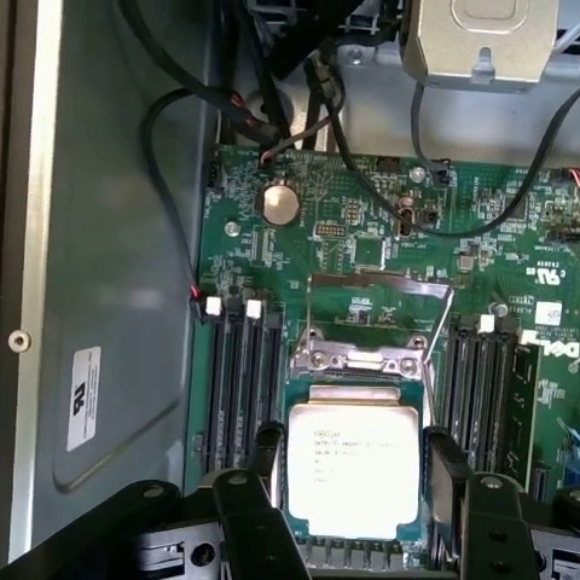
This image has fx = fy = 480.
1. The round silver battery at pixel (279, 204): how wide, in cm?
2 cm
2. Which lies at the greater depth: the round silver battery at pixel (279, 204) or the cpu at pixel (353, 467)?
the round silver battery
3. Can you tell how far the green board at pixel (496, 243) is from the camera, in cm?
25 cm
